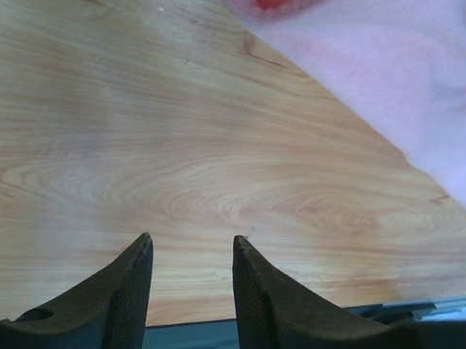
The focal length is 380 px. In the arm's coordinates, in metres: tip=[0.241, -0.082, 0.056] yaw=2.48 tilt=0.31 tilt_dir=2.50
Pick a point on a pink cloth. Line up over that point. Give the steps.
Pink cloth: at (393, 33)
Where the gripper would land: (160, 160)
Error right in the image: about 0.091 m
Error up in the image: about 0.058 m
Image right, in the arm's axes = (cos(yaw), sin(yaw)) = (cos(2.48), sin(2.48)) = (-0.789, 0.614)
Image up, in the arm's axes = (-sin(yaw), cos(yaw)) = (-0.614, -0.789)
Move = error right * image right + error up * image up = 0.091 * (-0.789, 0.614) + 0.058 * (-0.614, -0.789) = (-0.107, 0.010) m
Target = tip + move = (0.241, -0.082) + (-0.107, 0.010) = (0.134, -0.072) m
Length of the move = sqrt((-0.107)^2 + 0.010^2) = 0.107 m
Lined up already (within 0.02 m)? 0.107 >= 0.02, so no
